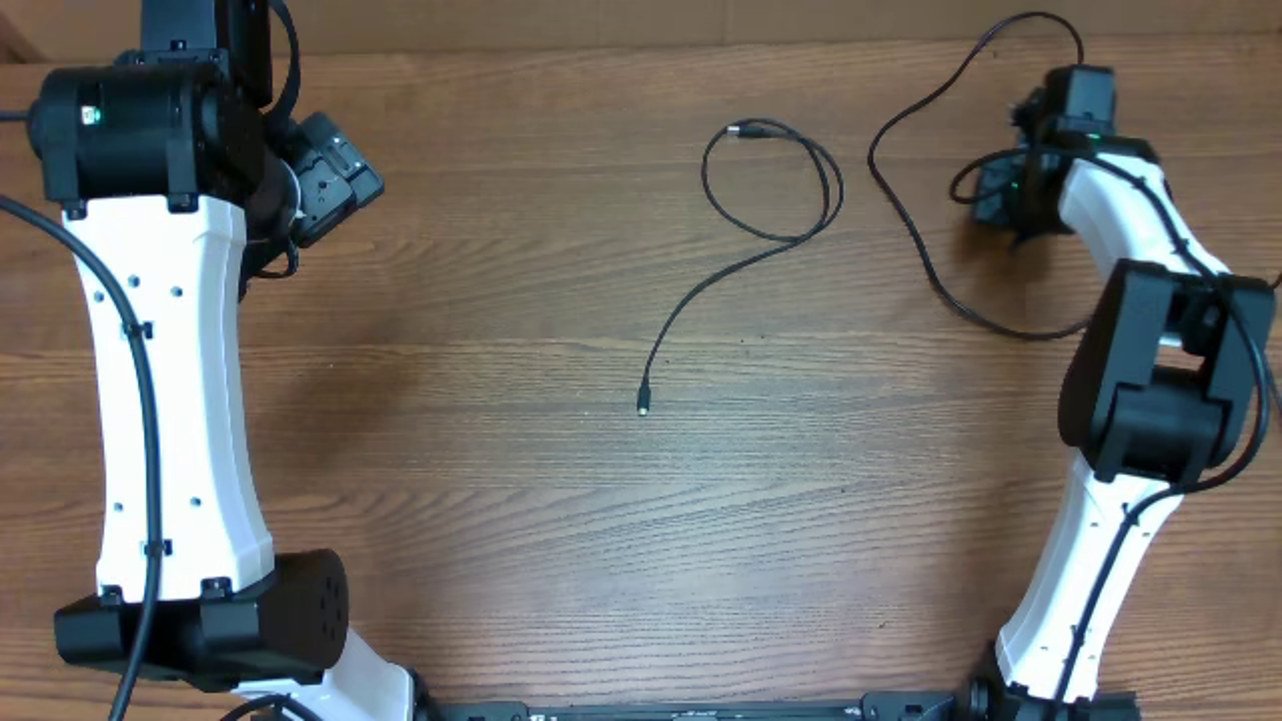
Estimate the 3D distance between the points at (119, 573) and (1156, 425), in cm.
57.5
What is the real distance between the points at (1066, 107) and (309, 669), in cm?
73.5
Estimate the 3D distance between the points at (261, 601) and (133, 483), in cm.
7.5
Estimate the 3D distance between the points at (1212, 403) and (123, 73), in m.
0.622
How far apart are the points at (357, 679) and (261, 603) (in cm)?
21.7
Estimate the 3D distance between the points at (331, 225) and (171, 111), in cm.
20.1
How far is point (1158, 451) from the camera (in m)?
0.577
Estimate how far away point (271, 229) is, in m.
0.538
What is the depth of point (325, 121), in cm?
61.0
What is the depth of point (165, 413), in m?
0.396
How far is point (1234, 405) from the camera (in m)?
0.559
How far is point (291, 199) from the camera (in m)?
0.538
